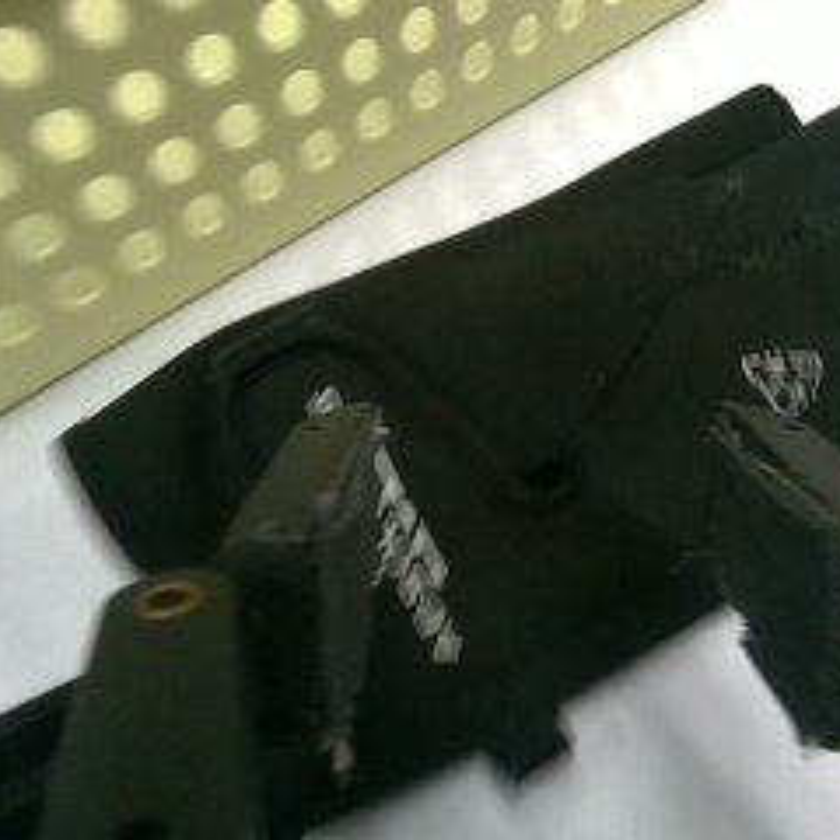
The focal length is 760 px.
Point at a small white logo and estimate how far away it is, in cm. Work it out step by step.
Pixel: (785, 372)
Edges: (750, 381), (820, 381)
Size in pixels = 820 - 750 = 70 px
True size ~ 1.3 cm
Distance from the camera = focal length * true size / size in pixels = 760 * 1.3 / 70 = 14.1 cm
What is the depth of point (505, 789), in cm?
12.2
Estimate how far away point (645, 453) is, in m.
0.13
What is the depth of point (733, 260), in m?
0.16
